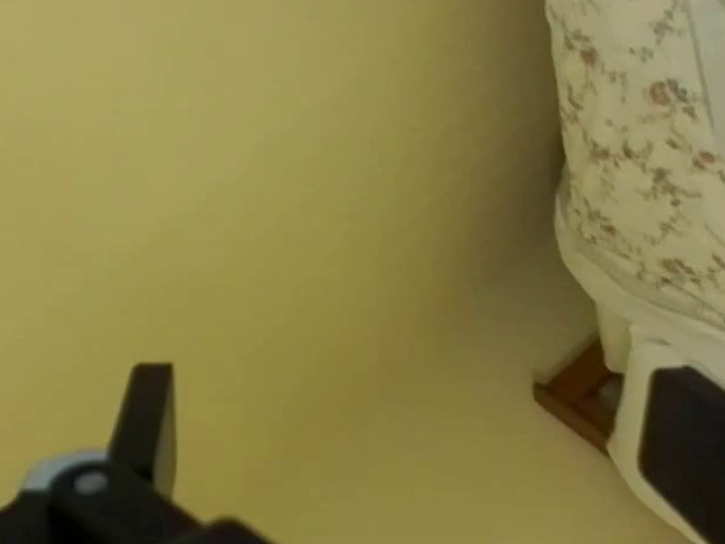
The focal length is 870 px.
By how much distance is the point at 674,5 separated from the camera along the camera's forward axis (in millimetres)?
1191

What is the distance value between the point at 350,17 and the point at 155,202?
43.0 cm

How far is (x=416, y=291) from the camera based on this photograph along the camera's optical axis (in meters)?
2.02

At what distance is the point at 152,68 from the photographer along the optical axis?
46.21 inches

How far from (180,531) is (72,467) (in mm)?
25

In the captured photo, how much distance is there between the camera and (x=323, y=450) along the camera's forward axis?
2082 mm

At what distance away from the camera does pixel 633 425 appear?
1763 mm

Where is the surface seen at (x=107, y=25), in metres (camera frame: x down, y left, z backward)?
(-0.315, 0.325, -1.086)

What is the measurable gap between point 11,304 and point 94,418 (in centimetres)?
33.6

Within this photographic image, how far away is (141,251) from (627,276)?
3.072 feet

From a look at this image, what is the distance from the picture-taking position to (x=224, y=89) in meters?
1.29

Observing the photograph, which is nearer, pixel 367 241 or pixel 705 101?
pixel 705 101

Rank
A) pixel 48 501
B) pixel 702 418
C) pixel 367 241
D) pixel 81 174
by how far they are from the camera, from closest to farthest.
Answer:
1. pixel 48 501
2. pixel 702 418
3. pixel 81 174
4. pixel 367 241

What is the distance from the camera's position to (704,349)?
1.60 metres

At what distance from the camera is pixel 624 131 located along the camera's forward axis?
1.46 m

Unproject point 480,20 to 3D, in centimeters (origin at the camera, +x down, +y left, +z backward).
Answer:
(-45.9, -21.0, -164.5)

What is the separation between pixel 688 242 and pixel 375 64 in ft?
1.96

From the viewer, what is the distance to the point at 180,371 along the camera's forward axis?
1.57 m

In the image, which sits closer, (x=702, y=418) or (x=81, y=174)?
(x=702, y=418)

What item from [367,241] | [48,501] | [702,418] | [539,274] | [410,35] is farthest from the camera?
[539,274]

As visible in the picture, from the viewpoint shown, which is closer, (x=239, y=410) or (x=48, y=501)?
(x=48, y=501)

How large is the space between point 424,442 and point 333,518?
0.28 m

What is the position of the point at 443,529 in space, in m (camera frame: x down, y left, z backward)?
(0.564, -0.172, -1.940)
